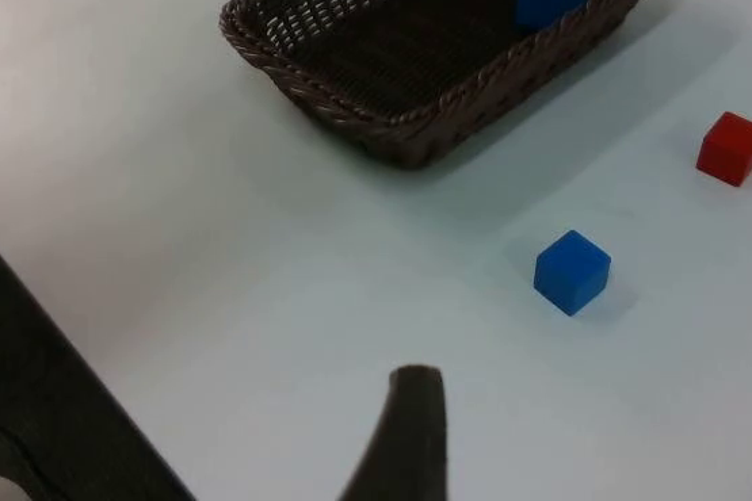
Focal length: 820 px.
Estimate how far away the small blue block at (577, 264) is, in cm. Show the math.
Actual size ≈ 4.1 cm
Edges: (549, 300), (594, 244)
Size in the image = √((594 - 549)² + (300 - 244)²) = 72 px
Distance = focal length · actual size / size in the image = 820 · 4.1 / 72 = 46.7 cm
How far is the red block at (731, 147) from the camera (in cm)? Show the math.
Actual size ≈ 4.0 cm
Edges: (719, 177), (744, 119)
Size in the image = √((744 - 719)² + (177 - 119)²) = 63 px
Distance = focal length · actual size / size in the image = 820 · 4.0 / 63 = 52.1 cm
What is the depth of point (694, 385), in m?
0.439
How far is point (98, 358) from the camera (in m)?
0.468
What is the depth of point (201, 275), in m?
0.505
